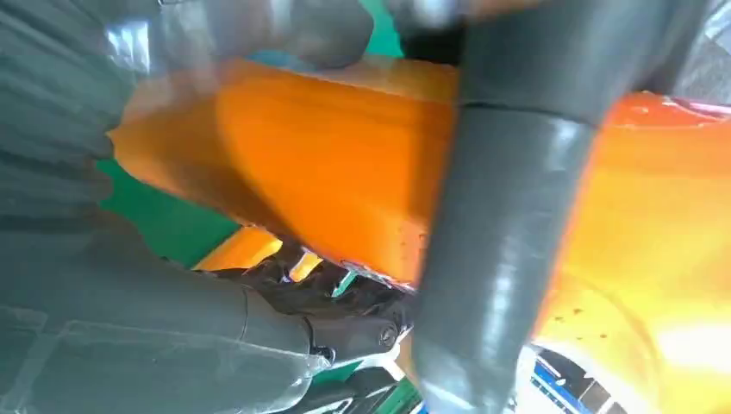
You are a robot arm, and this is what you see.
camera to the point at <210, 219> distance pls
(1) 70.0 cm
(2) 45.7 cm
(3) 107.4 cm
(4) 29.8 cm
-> (4)
